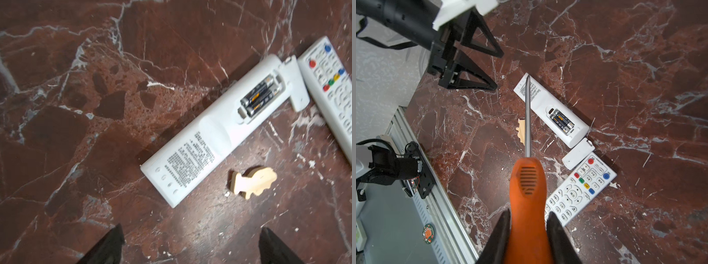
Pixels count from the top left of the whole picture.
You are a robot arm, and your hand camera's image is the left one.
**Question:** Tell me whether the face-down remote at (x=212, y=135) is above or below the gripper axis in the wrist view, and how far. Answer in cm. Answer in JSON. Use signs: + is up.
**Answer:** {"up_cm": 1.5}

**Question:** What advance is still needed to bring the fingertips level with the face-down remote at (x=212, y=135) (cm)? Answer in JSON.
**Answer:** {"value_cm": 9.1}

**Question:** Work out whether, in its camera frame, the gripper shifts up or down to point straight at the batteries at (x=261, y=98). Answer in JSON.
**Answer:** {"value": "up"}

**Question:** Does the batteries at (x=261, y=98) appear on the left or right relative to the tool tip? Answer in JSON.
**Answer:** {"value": "right"}

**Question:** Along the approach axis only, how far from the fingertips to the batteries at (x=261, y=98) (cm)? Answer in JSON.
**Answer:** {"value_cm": 12.0}

